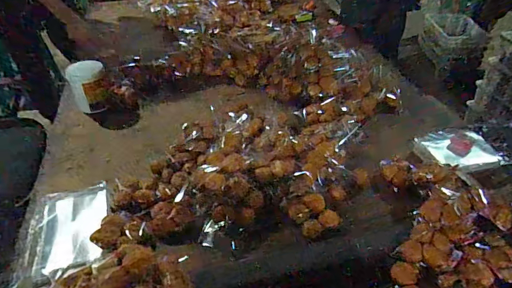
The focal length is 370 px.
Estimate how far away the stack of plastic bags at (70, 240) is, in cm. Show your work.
Edge pixels: (104, 183), (36, 285)
Real size ≈ 24.9 cm
Size in the image = √((104 - 36)² + (285 - 183)²) = 123 px
Distance from the camera = focal length · real size / size in the image = 370 · 24.9 / 123 = 74.9 cm
